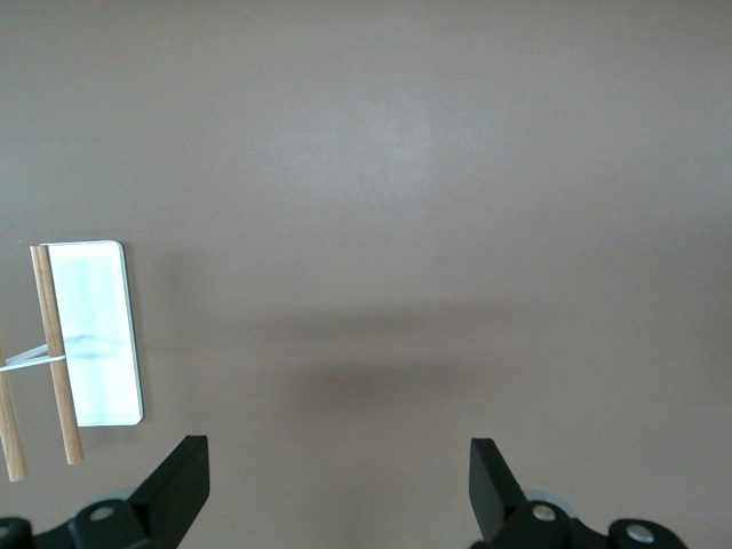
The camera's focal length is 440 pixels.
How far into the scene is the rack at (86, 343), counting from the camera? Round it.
Approximately 58 cm.

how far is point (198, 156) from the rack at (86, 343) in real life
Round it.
Approximately 29 cm.

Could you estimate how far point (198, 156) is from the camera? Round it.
Approximately 55 cm.

